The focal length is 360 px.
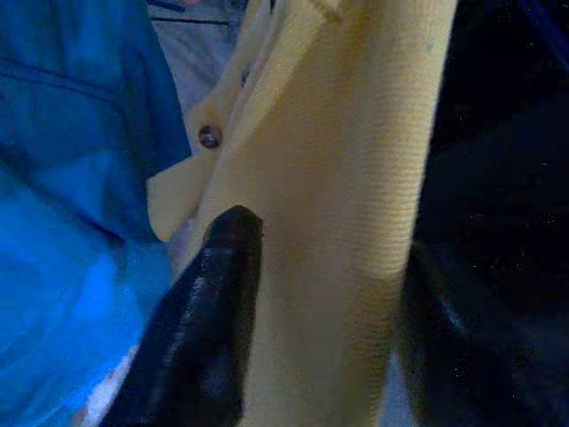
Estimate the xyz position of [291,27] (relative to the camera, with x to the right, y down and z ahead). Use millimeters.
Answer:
(2, -44, 87)

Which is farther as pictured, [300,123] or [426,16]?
[300,123]

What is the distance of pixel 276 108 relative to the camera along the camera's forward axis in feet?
0.342

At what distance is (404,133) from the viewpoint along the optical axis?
0.068 meters

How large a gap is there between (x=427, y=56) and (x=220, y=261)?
5.5cm

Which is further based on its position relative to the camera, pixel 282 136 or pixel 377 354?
pixel 282 136

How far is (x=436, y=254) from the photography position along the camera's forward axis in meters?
0.071

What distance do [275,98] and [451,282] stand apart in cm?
6.7

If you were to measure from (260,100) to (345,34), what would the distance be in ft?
0.098

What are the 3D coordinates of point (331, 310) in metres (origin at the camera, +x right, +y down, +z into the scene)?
(0.010, 0.022, 0.080)

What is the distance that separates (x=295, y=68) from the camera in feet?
0.313

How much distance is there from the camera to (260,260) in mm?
79

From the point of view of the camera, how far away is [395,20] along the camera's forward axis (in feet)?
0.225

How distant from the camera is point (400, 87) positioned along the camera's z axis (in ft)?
0.225

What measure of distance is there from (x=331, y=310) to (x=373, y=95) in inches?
1.82

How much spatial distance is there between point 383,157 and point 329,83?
0.030 m

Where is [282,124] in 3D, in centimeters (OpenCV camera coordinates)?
(-0.1, -2.5, 10.5)

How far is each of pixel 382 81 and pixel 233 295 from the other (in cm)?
5.0

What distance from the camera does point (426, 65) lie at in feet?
0.222

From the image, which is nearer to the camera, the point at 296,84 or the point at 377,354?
the point at 377,354

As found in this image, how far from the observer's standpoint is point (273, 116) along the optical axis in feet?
0.348
